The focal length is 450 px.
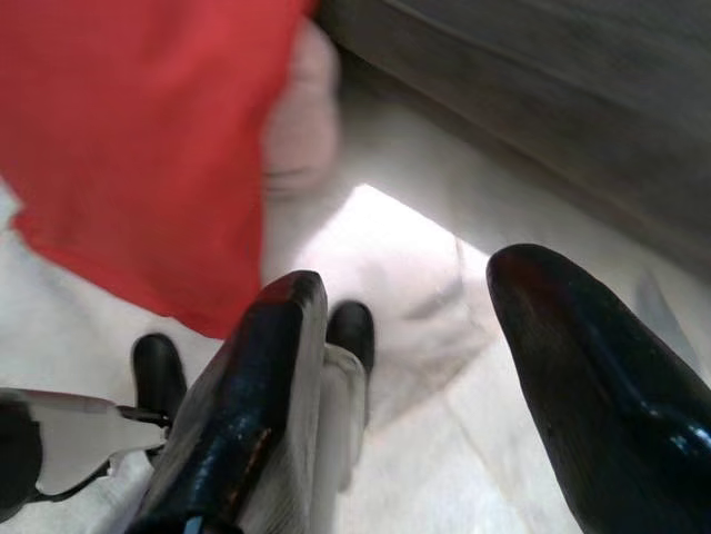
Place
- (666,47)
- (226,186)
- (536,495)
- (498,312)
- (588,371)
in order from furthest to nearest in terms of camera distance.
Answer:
(536,495), (226,186), (666,47), (498,312), (588,371)

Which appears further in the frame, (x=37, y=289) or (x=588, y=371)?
(x=37, y=289)

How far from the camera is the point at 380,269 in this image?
24.86 inches

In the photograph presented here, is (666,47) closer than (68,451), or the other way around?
(666,47)

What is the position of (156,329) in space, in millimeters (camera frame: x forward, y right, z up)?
(662, -292, -99)

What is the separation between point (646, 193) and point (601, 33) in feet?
0.465

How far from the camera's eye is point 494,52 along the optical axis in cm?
27.4

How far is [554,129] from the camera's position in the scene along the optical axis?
0.313 meters

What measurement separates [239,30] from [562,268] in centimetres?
25.8

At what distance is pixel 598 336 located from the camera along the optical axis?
6.3 cm

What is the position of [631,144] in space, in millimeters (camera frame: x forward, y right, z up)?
(279, 174, 74)

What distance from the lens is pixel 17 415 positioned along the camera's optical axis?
13.37 inches

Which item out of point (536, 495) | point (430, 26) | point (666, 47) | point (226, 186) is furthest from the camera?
point (536, 495)

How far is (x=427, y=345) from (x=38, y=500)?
1.486ft

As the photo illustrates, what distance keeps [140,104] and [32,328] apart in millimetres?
561

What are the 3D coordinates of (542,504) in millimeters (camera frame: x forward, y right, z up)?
(626, 266, -338)

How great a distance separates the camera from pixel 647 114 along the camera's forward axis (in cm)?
25.4

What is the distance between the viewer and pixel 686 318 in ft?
2.053

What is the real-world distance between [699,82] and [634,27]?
45 millimetres

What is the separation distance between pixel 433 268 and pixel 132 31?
463 millimetres

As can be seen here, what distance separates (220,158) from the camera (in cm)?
33.4

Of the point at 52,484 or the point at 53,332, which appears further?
the point at 53,332

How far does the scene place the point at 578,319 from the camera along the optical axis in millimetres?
67
